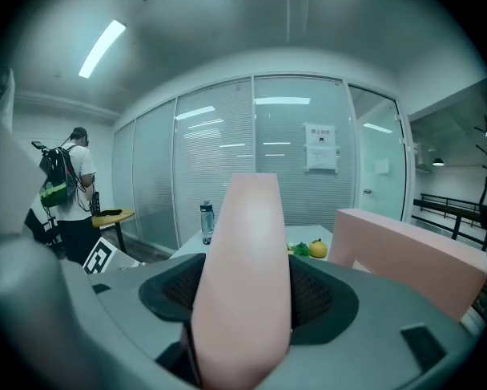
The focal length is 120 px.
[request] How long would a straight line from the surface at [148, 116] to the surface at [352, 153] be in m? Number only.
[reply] 2.97
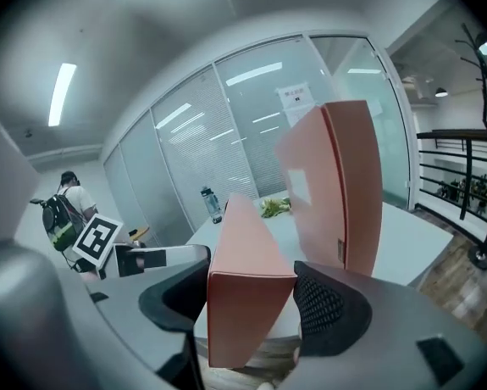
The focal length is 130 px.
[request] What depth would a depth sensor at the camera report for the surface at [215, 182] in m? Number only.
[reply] 1.53
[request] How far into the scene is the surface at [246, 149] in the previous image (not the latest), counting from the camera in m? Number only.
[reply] 1.24
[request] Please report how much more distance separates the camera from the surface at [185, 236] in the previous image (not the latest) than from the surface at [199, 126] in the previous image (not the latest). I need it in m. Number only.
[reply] 0.23
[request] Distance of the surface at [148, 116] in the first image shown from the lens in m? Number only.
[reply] 1.53
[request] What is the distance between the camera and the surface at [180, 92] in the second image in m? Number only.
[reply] 1.33
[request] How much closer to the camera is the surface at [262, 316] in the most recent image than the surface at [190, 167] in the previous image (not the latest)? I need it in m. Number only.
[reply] 1.35
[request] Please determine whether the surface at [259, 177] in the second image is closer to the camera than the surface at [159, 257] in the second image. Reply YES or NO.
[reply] NO
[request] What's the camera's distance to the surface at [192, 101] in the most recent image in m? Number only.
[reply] 1.33
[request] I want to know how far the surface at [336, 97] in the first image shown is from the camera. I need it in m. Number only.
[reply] 0.94
